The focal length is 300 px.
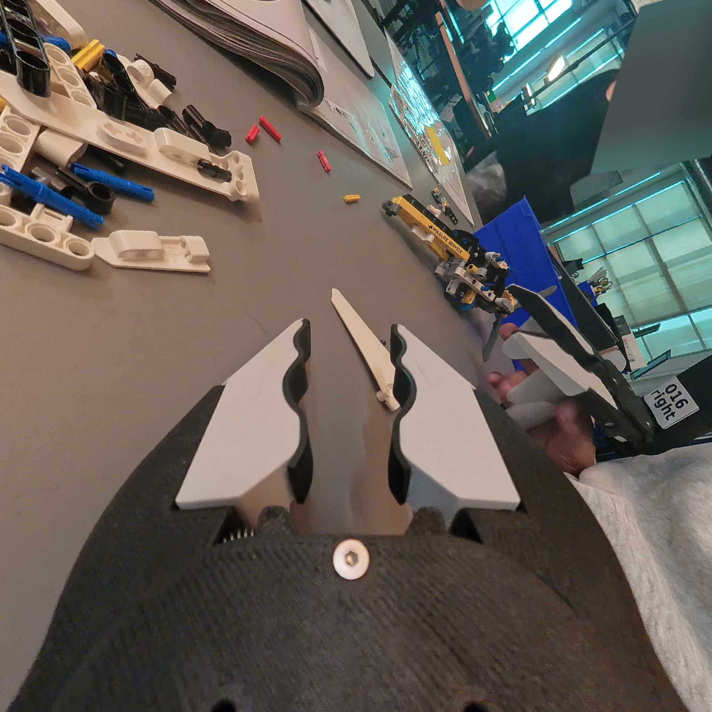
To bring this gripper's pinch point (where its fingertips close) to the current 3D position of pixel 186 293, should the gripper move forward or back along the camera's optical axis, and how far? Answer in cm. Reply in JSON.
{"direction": "back", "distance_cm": 3.1}

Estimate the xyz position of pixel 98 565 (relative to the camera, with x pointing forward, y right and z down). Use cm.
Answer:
(5.3, -4.5, 3.7)

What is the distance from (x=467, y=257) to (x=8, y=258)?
0.333 meters

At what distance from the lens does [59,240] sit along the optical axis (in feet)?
0.296

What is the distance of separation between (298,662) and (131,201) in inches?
5.91

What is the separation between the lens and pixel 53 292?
91 mm

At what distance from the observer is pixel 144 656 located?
40 mm

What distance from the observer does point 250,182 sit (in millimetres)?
150

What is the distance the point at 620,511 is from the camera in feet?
0.581

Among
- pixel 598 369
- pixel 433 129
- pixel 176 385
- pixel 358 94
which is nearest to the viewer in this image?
pixel 176 385

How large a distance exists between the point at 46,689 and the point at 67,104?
154 millimetres

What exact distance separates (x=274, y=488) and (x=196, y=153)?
14.8 cm

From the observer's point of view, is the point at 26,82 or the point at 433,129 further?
the point at 433,129

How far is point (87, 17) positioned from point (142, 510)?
19.8 centimetres

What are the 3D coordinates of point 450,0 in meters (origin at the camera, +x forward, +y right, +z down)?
(3.468, 1.091, -4.126)

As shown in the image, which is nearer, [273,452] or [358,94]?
[273,452]

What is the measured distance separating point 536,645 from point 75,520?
0.353ft

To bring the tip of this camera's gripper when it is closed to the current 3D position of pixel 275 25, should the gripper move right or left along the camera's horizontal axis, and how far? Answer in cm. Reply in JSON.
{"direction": "left", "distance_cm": 5.1}

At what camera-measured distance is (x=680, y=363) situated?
15.115ft

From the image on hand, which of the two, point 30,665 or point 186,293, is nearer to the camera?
point 30,665

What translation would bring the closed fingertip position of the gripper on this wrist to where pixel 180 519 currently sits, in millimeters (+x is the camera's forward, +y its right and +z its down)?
(-93, -35, 47)

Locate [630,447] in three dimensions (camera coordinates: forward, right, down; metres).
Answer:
(0.261, 0.240, 0.079)

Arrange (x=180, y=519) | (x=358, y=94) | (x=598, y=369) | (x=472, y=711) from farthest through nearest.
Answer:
(x=358, y=94) > (x=598, y=369) > (x=180, y=519) > (x=472, y=711)

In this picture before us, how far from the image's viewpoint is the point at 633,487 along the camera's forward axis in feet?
0.797

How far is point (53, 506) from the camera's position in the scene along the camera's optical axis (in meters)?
0.078

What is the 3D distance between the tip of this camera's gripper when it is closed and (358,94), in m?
0.340

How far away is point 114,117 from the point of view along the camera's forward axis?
113 millimetres
